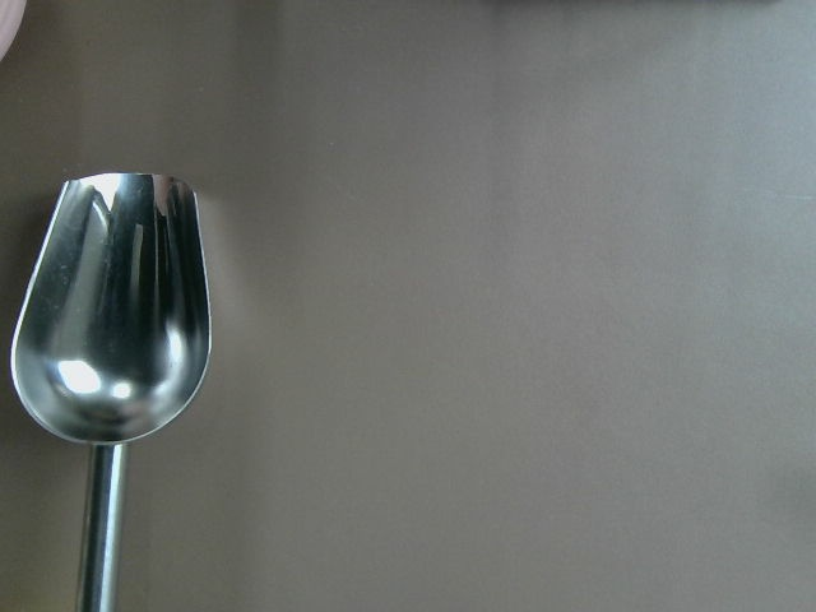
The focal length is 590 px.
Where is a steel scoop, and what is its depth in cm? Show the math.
Location: (111, 337)
Endpoints: (11, 356), (178, 412)
Size in the image = √((178 − 11)² + (412 − 356)²) = 176 px
Actual size ≈ 8.7 cm
Distance = focal length × actual size ÷ size in the image = 590 × 8.7 ÷ 176 = 29.2 cm
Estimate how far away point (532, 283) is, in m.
0.354
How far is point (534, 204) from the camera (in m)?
0.353
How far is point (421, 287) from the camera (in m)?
0.349
